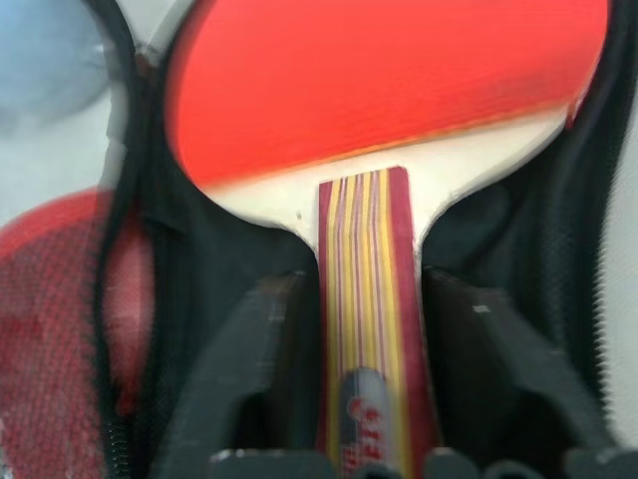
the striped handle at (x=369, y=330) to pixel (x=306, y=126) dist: 2.7 in.
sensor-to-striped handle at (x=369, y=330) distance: 3.5 in.
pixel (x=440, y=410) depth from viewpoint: 3.1 in.
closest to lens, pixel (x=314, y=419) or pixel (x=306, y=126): Pixel (x=314, y=419).
